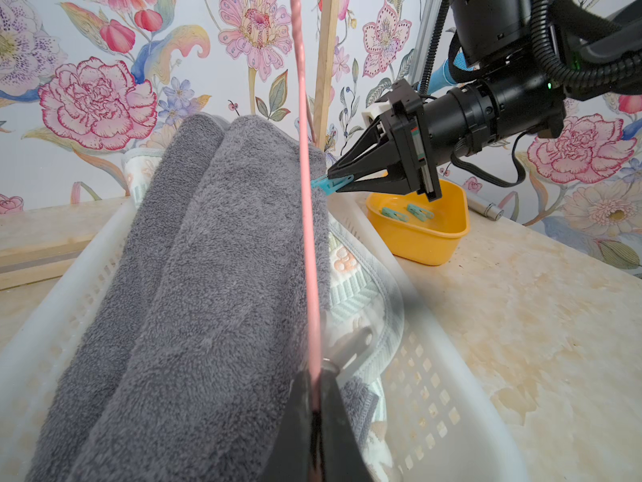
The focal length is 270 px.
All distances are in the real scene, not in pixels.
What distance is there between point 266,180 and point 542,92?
0.777 ft

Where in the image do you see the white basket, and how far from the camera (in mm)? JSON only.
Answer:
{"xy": [427, 376], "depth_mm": 186}

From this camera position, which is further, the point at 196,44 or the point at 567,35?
the point at 196,44

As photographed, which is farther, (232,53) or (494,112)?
(232,53)

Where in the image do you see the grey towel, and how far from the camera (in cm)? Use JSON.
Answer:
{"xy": [206, 250], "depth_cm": 18.2}

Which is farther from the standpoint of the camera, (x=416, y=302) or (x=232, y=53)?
(x=232, y=53)

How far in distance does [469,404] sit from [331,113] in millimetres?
667

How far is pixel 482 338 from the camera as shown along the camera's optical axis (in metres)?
0.334

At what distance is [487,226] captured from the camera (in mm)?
578

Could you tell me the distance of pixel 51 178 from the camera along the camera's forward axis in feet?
1.435

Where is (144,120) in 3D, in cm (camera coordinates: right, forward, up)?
(-31.6, 47.3, 20.2)

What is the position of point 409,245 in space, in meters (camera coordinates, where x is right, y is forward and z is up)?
(0.138, 0.425, -0.006)

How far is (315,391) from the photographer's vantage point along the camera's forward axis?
0.279 ft

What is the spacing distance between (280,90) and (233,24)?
0.460ft

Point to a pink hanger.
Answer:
[306, 208]

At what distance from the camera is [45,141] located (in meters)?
0.412

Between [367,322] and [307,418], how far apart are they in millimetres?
151

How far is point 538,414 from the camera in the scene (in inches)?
10.49

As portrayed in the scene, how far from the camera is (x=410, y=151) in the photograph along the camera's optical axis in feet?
0.793

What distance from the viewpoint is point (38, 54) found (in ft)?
1.203
